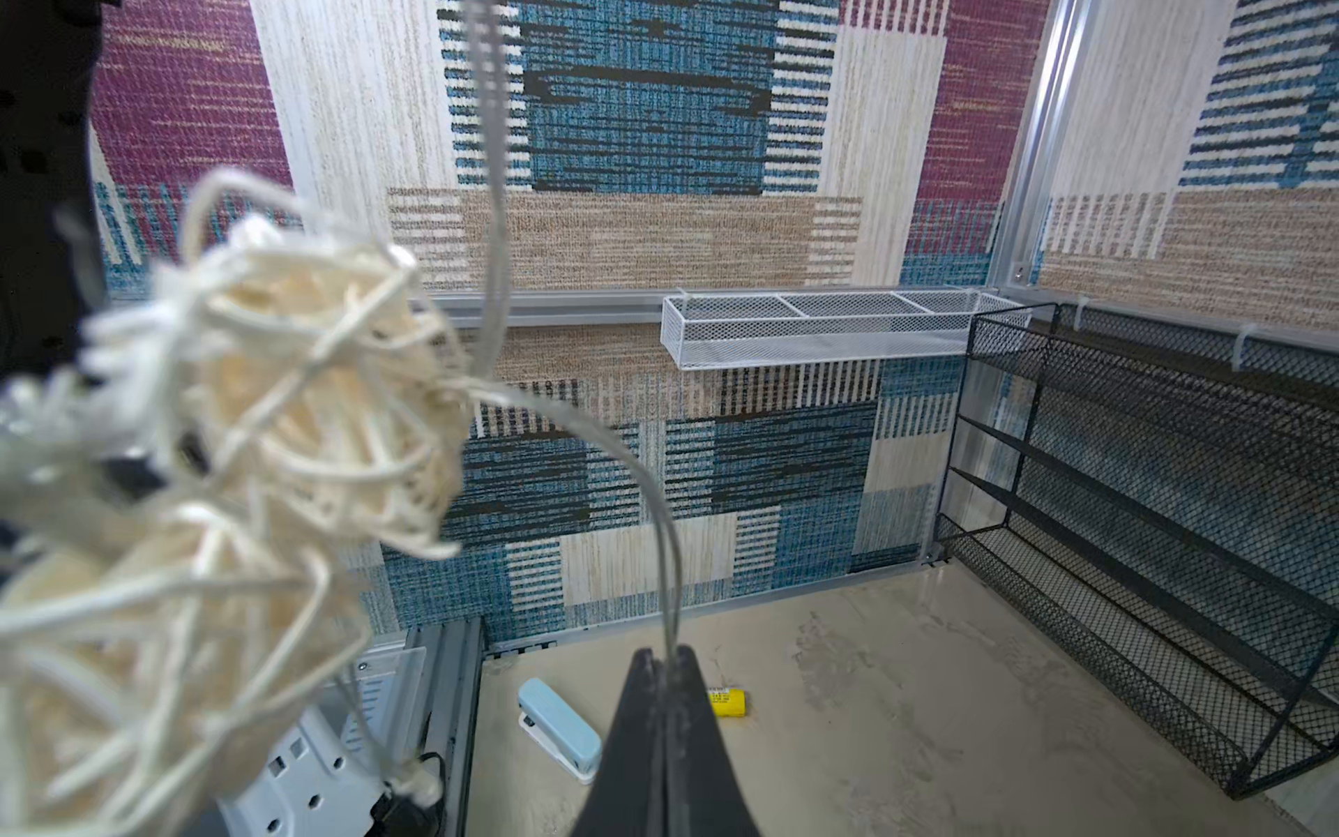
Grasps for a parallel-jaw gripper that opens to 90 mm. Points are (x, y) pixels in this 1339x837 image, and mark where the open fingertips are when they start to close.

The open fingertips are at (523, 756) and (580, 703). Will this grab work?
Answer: Yes

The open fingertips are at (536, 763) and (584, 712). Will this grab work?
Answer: Yes

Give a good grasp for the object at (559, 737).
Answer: [[534, 767], [582, 705]]

